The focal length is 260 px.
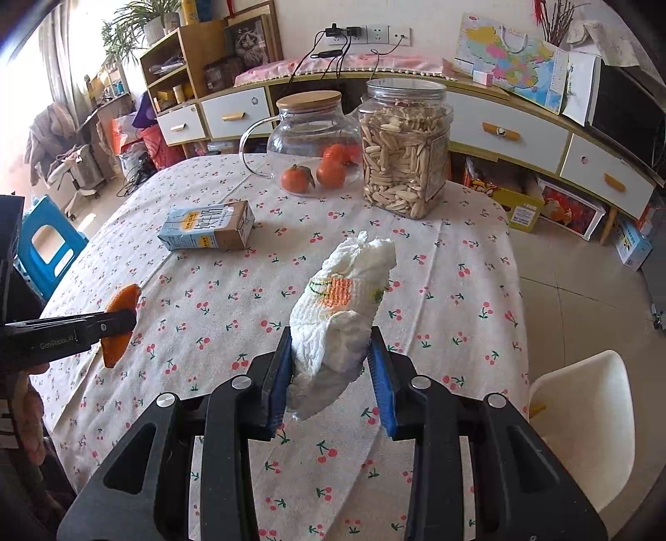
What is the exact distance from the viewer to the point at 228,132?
949 mm

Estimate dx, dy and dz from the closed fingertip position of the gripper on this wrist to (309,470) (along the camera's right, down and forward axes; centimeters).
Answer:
(-1.7, 10.1, 0.9)

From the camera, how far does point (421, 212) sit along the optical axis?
28.0 cm

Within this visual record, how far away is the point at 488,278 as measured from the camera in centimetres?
22.7

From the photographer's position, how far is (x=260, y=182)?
37.7 cm

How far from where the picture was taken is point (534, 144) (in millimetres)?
533

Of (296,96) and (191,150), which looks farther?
(191,150)

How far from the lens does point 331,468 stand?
138 mm

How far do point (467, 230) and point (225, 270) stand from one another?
28.0 cm

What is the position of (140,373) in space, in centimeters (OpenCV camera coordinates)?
(-19.6, 10.3, 19.0)

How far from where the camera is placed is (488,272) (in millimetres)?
232

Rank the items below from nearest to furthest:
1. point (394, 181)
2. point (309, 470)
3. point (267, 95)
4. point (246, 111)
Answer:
1. point (309, 470)
2. point (394, 181)
3. point (267, 95)
4. point (246, 111)

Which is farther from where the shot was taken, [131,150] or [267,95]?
[131,150]

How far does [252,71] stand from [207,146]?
0.456 m

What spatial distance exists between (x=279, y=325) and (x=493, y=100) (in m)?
0.799

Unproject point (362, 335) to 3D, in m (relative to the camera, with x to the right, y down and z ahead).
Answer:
(0.013, 0.029, 0.112)

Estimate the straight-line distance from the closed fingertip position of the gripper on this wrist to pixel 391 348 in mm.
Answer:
83

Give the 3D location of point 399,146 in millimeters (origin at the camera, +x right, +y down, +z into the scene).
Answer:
(69, -131, 241)

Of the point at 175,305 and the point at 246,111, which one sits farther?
the point at 246,111

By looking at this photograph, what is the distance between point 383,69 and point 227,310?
0.797 m

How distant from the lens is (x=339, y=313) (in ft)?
0.363

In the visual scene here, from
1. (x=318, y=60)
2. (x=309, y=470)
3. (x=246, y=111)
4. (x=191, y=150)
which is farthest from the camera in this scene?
(x=191, y=150)

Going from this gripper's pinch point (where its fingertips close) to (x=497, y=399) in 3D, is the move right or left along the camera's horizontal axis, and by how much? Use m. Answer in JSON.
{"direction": "right", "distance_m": 0.051}

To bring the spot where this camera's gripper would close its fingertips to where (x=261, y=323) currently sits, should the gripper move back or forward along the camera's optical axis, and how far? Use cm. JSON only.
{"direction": "forward", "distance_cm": 9.2}

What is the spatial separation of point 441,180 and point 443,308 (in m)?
0.166

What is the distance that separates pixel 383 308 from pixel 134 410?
263 millimetres

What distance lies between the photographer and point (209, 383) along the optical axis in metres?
0.186
